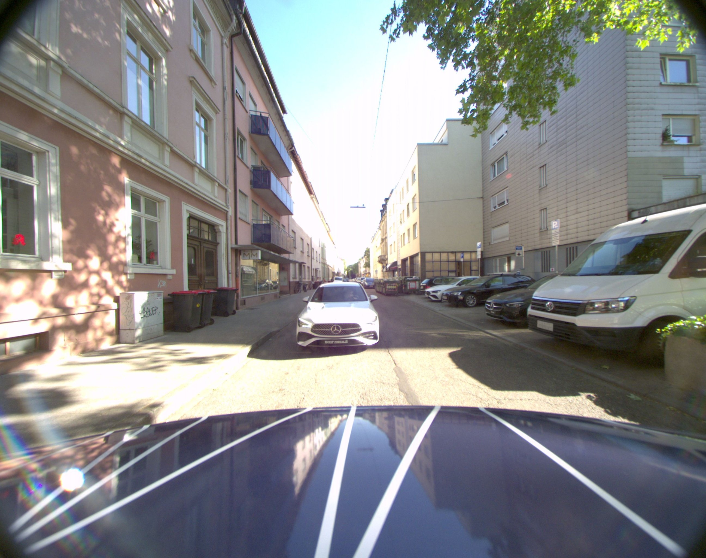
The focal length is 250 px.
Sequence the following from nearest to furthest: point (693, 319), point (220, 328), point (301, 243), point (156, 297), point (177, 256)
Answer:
point (693, 319), point (156, 297), point (177, 256), point (220, 328), point (301, 243)

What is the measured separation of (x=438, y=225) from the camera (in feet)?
75.7

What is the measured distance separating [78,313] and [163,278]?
210 centimetres

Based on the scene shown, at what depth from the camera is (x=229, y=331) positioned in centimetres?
742

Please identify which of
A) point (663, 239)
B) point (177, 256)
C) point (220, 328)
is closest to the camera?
point (663, 239)

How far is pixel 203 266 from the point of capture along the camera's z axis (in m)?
8.88

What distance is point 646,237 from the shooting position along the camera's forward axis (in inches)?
173

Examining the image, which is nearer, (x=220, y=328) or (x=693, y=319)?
(x=693, y=319)

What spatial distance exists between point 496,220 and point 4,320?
2509 cm

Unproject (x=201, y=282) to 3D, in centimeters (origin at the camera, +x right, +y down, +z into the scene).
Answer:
(-531, 2, 862)

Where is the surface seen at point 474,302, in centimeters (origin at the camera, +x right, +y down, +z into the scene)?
(554, 96, 1149)

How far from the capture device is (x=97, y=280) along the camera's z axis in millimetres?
4898

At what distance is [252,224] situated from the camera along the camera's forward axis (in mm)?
12941

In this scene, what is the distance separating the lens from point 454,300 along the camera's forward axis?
38.1ft

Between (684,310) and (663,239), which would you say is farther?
(663,239)

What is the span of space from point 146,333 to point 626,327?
8911mm

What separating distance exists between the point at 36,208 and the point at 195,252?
434cm

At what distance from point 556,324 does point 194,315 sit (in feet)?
26.8

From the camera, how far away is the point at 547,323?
4694mm

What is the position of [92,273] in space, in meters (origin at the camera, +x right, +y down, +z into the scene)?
(-5.08, -0.15, 4.82)

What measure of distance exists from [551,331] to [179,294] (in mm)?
9159

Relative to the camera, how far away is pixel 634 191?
433 inches

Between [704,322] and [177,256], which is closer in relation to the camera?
[704,322]
